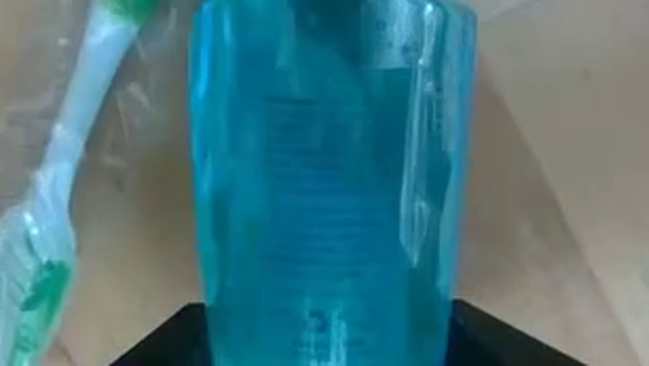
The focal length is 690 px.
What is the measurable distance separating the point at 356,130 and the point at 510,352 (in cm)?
3.5

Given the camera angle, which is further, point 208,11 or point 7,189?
point 7,189

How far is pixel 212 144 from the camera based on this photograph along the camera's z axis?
0.284 feet

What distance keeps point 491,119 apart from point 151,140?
0.052 metres

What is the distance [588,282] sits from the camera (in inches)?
4.33

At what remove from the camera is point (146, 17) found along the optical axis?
10.2 centimetres

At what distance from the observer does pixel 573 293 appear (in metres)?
0.111

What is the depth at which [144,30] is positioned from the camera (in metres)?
0.102

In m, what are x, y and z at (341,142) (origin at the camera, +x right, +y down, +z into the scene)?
(0.002, -0.005, 0.082)

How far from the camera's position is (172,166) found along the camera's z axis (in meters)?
0.109

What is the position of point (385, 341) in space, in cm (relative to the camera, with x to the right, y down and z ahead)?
(0.8, 2.1, 8.9)

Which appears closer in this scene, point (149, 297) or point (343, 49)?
point (343, 49)

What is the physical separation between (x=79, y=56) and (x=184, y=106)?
0.71 inches

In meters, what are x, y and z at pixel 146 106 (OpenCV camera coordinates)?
(-0.028, -0.012, 0.106)

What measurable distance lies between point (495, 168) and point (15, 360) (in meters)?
0.092

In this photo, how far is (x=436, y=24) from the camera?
8.3 centimetres

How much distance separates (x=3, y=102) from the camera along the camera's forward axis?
108mm

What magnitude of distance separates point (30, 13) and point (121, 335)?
2.25 inches

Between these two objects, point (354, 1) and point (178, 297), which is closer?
point (354, 1)

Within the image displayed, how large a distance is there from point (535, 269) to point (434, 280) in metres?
0.026

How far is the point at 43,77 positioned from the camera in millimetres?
106
